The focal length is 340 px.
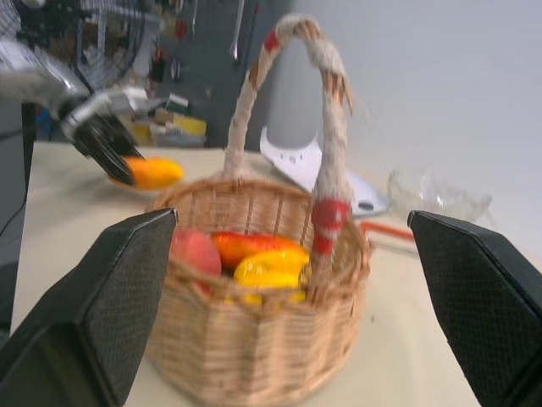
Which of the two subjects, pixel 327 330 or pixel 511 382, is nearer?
pixel 511 382

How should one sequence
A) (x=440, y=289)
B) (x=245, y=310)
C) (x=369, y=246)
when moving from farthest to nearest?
(x=369, y=246) → (x=245, y=310) → (x=440, y=289)

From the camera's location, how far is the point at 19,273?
29.4 centimetres

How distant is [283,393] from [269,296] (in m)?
0.08

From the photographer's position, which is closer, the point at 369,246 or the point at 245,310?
the point at 245,310

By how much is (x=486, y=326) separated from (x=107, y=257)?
0.08 meters

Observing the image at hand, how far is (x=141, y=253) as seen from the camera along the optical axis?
75 millimetres

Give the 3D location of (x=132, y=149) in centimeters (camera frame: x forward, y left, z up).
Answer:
(43.5, 17.5, 6.9)

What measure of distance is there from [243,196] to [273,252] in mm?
74

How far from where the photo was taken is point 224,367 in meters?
0.21

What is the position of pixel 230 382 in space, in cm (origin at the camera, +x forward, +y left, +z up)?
(21.1, 2.3, -11.5)

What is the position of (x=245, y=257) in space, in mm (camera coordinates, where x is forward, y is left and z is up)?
(325, 21, -53)

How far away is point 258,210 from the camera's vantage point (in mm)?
370

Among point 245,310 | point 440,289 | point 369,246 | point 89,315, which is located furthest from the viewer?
point 369,246

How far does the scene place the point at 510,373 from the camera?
0.06 m

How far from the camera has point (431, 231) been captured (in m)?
0.09

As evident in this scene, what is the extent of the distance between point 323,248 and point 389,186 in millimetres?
548

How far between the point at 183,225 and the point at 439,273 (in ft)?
0.87

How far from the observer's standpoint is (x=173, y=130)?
1129 millimetres

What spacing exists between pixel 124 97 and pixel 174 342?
0.32 metres

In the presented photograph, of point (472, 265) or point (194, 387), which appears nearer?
point (472, 265)

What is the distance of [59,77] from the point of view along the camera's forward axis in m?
0.39

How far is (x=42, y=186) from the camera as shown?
44.1 centimetres
